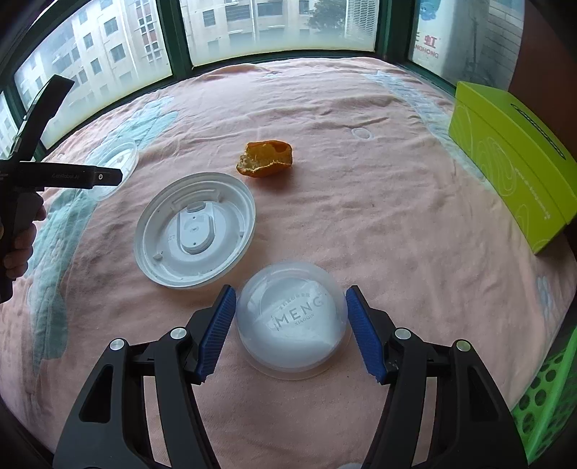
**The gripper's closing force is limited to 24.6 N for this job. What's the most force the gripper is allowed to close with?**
24.6 N

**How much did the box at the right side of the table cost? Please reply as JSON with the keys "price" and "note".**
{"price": null, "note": "The price can't be told from the photo."}

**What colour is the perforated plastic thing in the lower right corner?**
It is bright green.

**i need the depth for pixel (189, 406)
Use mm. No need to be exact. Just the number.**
41

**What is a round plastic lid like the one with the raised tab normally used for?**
Covering a cup or container

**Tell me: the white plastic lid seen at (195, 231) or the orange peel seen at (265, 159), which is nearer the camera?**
white plastic lid

